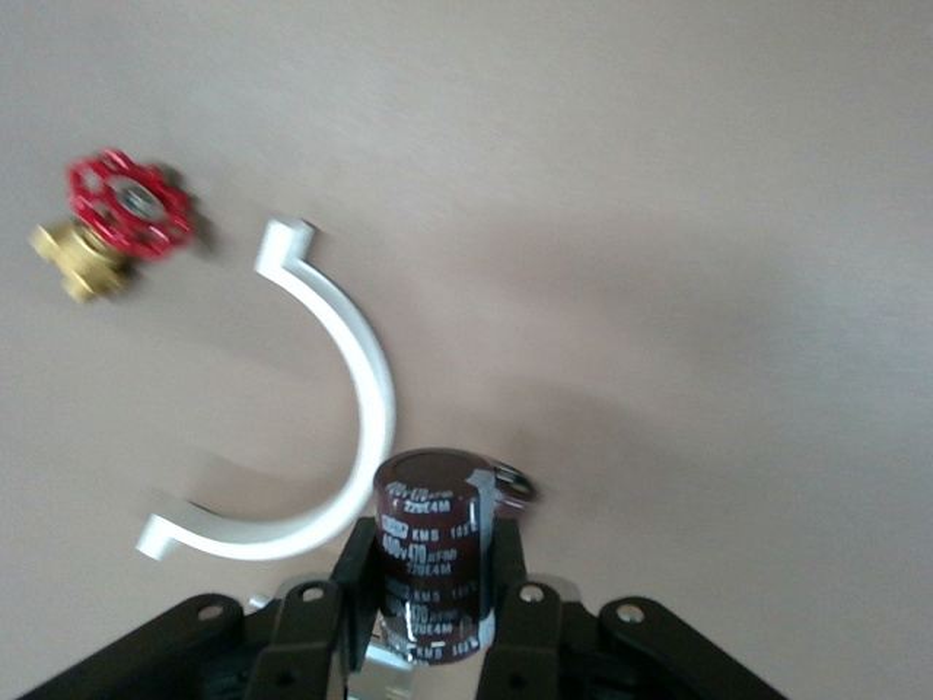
**Applying a synthetic depth-of-field filter focused right near the lens, which would lose more detail, the capacitor or the white curved bracket?**
The white curved bracket

**Should the camera swing left or right to carry the red handwheel away from the centre of the view?**
Right

**If we want the white curved bracket and the capacitor less likely to touch, which way should the white curved bracket be nudged sideways in the picture, left or right?**
Left

**To spot the white curved bracket near the beginning of an edge-to-edge sweep of the photo, should the sweep begin at the left or right edge?**
Left

**Imagine a barrier running down the right edge of the frame. Which would be nearer to it sideways, the red handwheel or the capacitor?**
The capacitor

**If this photo were flipped upside down, would the capacitor appear above the red handwheel?**
Yes

